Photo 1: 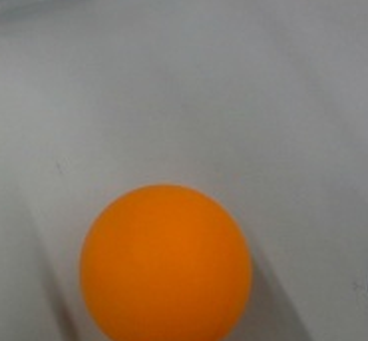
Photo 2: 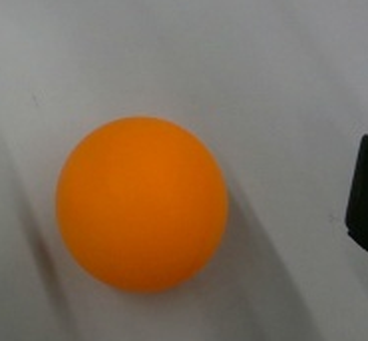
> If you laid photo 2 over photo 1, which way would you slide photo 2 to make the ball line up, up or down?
Down.
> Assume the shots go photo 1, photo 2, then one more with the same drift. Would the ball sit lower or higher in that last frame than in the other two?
Higher.
